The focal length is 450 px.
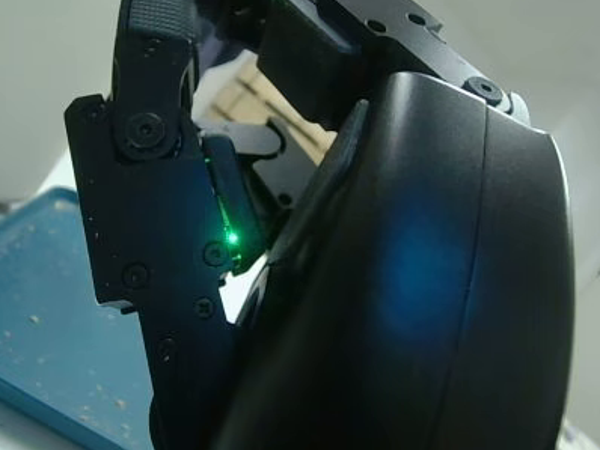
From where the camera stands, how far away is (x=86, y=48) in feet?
0.83

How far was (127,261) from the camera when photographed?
74mm

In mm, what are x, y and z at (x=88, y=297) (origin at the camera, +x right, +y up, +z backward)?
(-130, -45, -272)

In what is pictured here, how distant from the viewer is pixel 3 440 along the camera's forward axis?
0.541 feet

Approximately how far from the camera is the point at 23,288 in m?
0.23

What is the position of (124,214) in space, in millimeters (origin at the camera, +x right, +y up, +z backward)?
(-30, 2, -75)

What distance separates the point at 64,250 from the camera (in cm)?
29.6

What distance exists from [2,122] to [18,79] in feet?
0.09

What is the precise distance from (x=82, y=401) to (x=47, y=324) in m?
0.05

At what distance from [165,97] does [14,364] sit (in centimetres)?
17.3

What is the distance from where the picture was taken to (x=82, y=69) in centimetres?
26.3

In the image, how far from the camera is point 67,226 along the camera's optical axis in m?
0.33

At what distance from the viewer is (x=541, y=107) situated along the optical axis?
137.34 inches

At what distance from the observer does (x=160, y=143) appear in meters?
0.08

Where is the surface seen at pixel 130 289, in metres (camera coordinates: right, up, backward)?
(-0.028, -0.011, -0.074)
